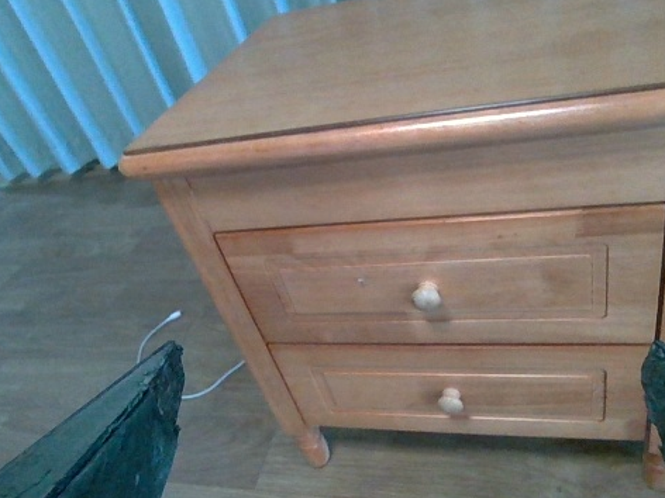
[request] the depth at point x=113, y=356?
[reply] Roughly 1.078 metres
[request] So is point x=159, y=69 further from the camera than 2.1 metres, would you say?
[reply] No
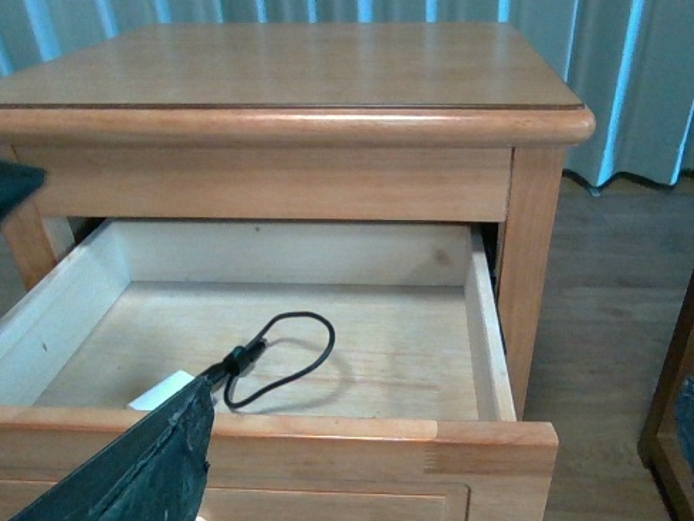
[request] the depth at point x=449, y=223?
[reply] Roughly 0.469 metres
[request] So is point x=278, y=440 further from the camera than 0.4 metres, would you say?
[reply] No
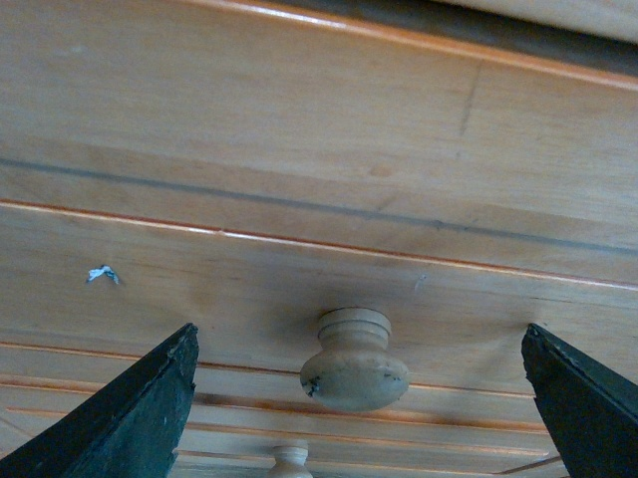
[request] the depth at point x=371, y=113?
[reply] Roughly 0.057 metres
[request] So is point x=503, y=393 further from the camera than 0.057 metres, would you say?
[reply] Yes
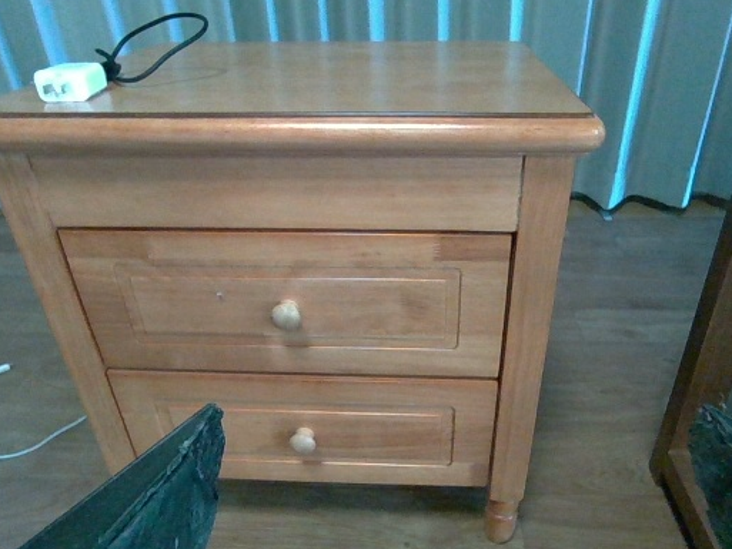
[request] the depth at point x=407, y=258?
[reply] Roughly 0.458 metres
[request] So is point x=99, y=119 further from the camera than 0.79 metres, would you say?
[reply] No
